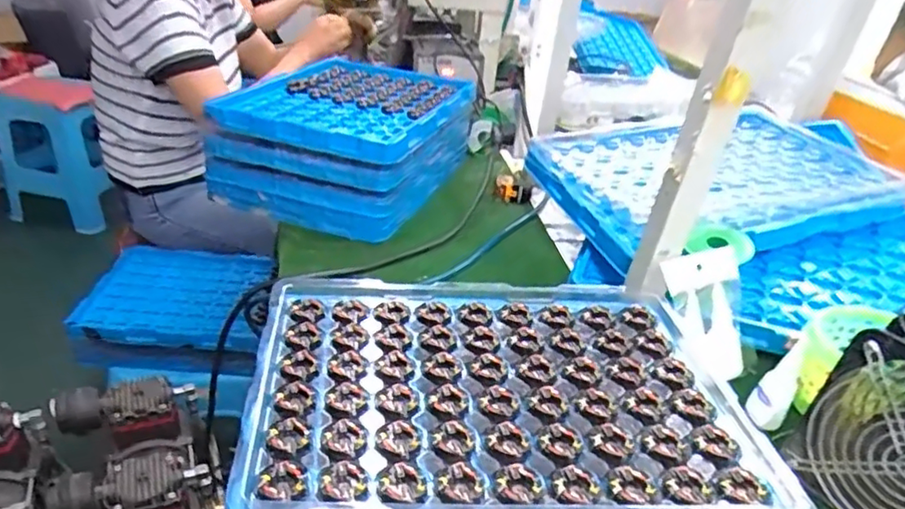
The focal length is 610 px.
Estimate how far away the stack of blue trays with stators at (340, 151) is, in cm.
93.2
